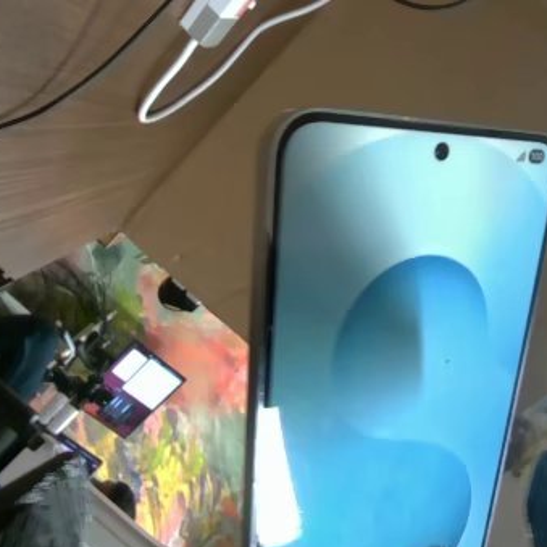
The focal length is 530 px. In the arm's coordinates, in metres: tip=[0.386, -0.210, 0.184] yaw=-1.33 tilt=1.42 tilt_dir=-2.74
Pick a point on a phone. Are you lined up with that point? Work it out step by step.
Phone: at (405, 204)
Spot straight below the gripper: left of the picture
Offset right in the picture ≈ 0.047 m
Offset up in the picture ≈ -0.017 m
Picture right, in the arm's axes = (cos(yaw), sin(yaw)) = (cos(-1.33), sin(-1.33)) = (0.238, -0.971)
Picture up, in the arm's axes = (-sin(yaw), cos(yaw)) = (0.971, 0.238)
Move = offset right × picture right + offset up × picture up = 0.047 × (0.238, -0.971) + (-0.017) × (0.971, 0.238) = (-0.005, -0.050) m
New position = tip + move = (0.386, -0.210) + (-0.005, -0.050) = (0.381, -0.260) m
Length of the move = √((-0.005)² + (-0.050)²) = 0.050 m
Lined up (within 0.02 m)? 0.050 ≥ 0.02, so no
